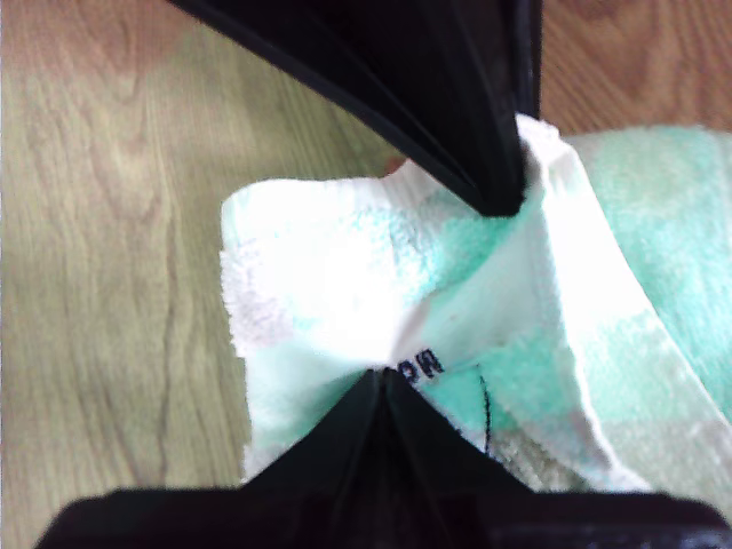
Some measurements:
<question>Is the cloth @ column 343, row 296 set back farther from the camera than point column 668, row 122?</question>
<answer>nope</answer>
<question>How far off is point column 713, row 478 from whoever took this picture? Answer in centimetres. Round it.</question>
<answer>It's 10 cm away.</answer>
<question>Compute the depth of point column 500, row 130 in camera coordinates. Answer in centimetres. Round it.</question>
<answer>Looks like 9 cm.</answer>
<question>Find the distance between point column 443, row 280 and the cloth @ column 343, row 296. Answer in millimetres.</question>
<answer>About 25 mm.</answer>
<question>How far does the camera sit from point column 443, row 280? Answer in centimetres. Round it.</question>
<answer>Its depth is about 12 cm.</answer>
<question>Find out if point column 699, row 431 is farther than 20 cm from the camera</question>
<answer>nope</answer>
